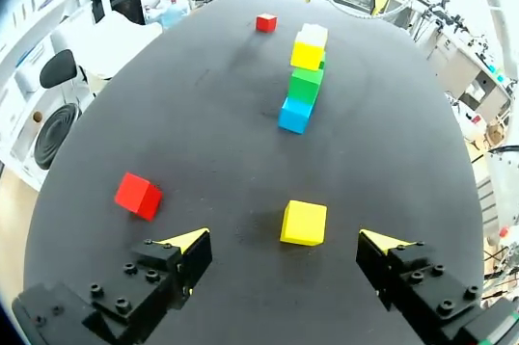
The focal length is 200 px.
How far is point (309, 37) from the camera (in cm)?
18.6
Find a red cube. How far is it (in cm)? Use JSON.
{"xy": [137, 195], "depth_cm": 13.8}
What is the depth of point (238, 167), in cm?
20.1
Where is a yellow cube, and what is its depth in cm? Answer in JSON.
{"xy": [305, 219], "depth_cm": 15.1}
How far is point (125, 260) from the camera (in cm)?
13.0
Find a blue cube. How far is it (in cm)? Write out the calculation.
Pixel: (294, 116)
Opposite edges: (289, 130), (299, 101)
Size in the image = sqrt((299 - 289)**2 + (130 - 101)**2) = 31 px
Real size ~ 3.5 cm
Distance = focal length * real size / size in the image = 200 * 3.5 / 31 = 22.6 cm
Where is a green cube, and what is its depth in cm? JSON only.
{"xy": [305, 84], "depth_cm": 19.6}
